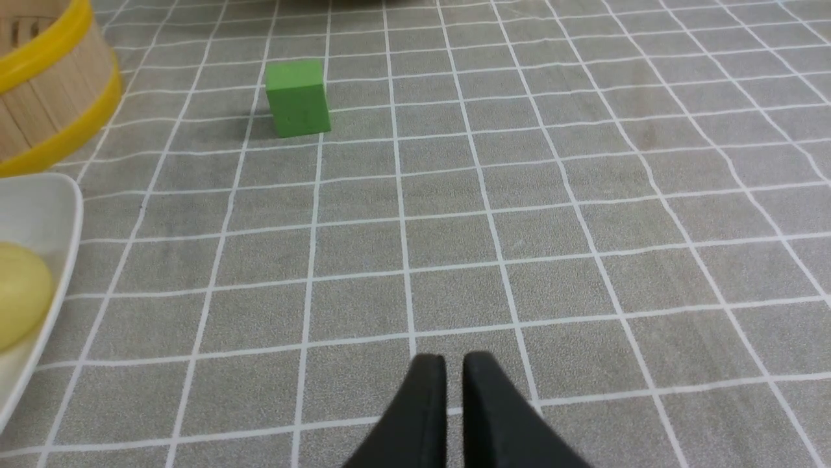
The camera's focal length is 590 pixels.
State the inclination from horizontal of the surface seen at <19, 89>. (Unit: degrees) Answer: 86°.
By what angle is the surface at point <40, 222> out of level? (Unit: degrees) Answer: 29°.
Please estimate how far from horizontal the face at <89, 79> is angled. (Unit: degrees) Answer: 89°.
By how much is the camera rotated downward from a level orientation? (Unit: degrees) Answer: 42°.
